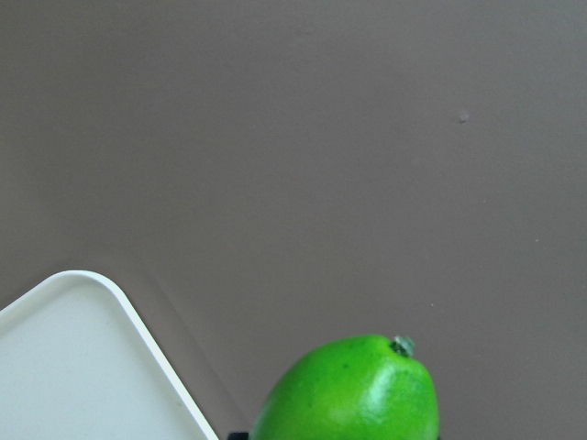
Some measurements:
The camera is 245 millimeters above the table.
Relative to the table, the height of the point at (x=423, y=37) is 0 millimeters.
